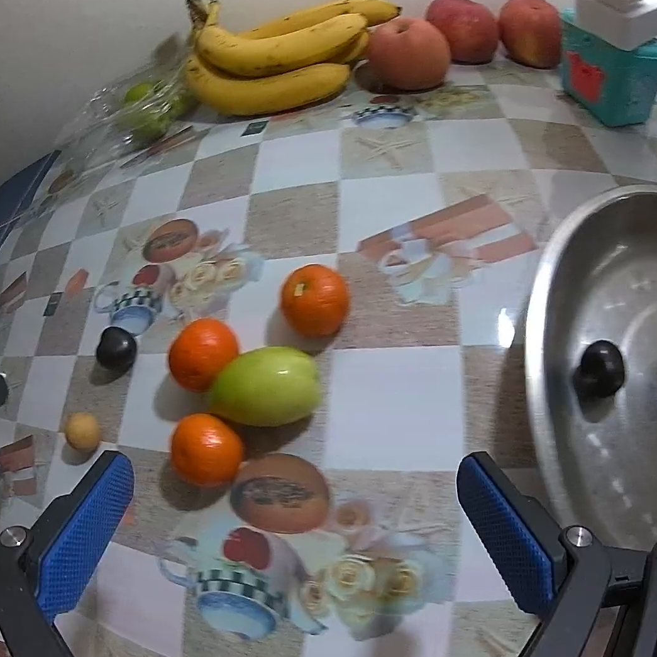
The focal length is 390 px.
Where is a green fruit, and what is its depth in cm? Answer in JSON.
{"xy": [271, 384], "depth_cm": 16.8}
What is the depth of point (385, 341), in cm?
19.3
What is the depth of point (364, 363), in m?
0.193
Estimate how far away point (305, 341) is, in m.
0.209
